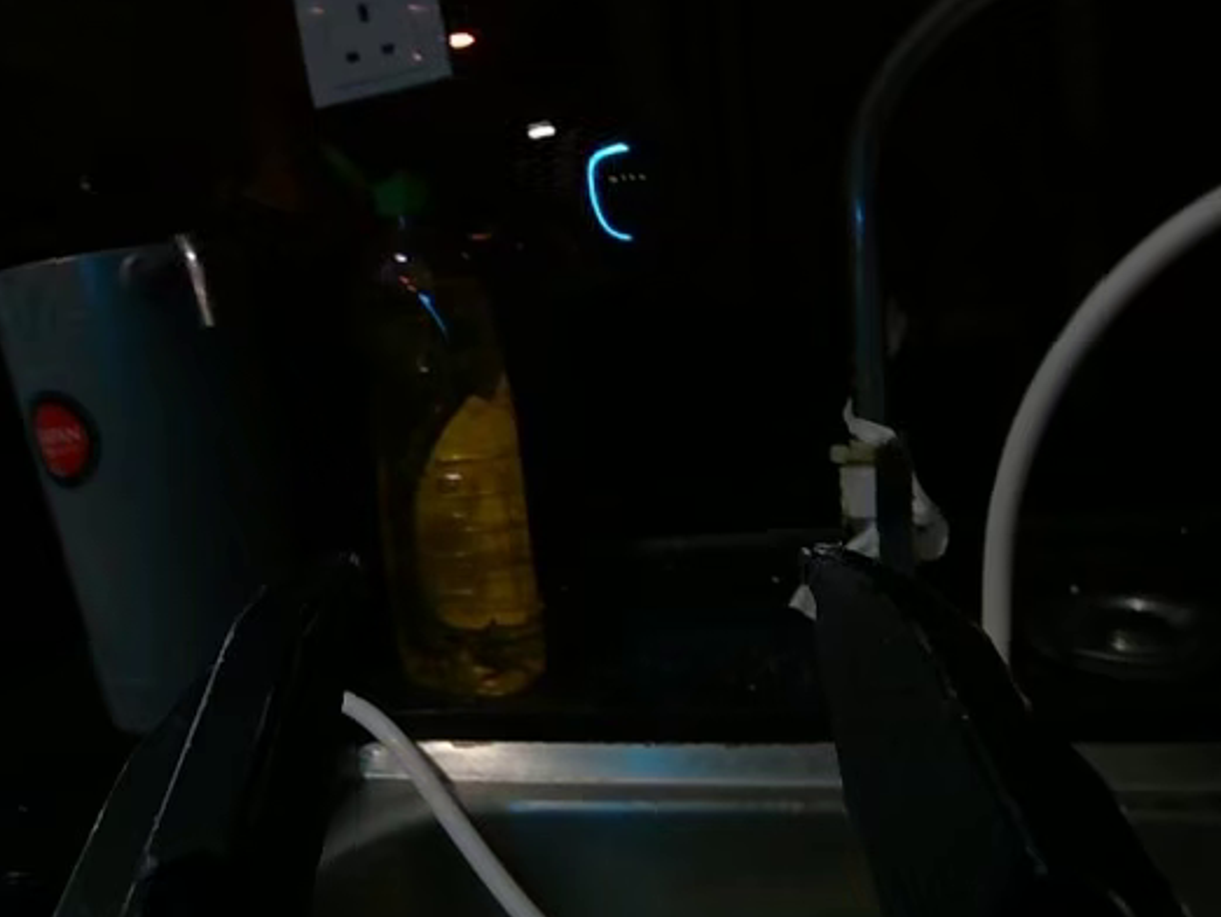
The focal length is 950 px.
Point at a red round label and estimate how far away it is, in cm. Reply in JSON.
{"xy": [66, 440], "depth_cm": 44.7}
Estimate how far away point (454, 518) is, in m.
0.486
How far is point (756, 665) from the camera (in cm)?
47.2
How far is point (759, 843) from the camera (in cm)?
40.8
